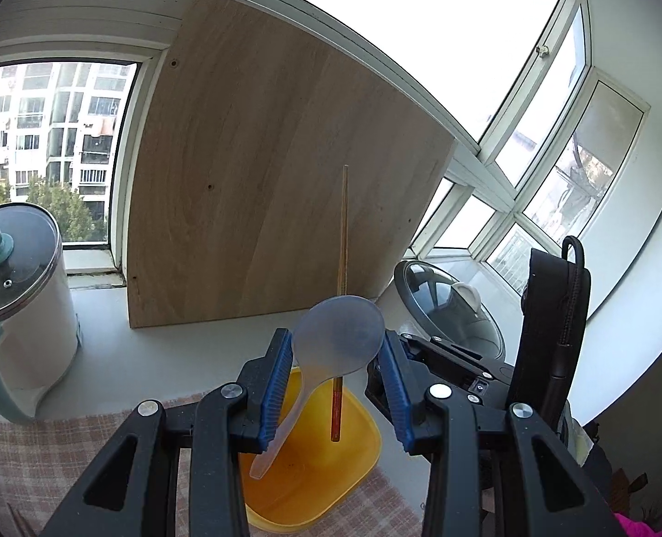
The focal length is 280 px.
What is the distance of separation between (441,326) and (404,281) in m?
0.098

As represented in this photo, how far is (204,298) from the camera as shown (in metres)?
0.369

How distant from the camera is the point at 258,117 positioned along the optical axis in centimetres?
27.1

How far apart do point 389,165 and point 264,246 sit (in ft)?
0.790

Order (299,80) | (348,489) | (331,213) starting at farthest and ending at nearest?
(331,213)
(299,80)
(348,489)

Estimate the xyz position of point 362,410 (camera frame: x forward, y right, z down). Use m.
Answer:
(0.232, 0.028, 0.128)

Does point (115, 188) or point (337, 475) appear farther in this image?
point (115, 188)

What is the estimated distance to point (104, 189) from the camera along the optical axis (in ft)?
0.988

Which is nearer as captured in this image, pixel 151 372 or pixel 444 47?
pixel 151 372

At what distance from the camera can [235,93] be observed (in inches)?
9.41

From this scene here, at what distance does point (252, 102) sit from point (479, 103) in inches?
28.52

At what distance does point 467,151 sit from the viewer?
25.13 inches

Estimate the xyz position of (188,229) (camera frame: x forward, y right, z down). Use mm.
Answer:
(298, -165, -45)

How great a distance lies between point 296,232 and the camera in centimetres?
40.5

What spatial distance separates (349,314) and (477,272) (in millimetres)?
1469

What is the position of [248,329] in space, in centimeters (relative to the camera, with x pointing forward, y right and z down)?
(42.5, -13.0, 9.6)

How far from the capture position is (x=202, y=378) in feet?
1.055

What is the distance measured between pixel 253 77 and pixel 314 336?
268 millimetres

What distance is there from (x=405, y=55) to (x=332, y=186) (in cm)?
33.5

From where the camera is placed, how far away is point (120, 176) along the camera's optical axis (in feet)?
0.892

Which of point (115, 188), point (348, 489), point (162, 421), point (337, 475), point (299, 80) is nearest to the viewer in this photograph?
point (162, 421)

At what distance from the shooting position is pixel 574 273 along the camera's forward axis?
78 millimetres

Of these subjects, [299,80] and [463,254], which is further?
[463,254]
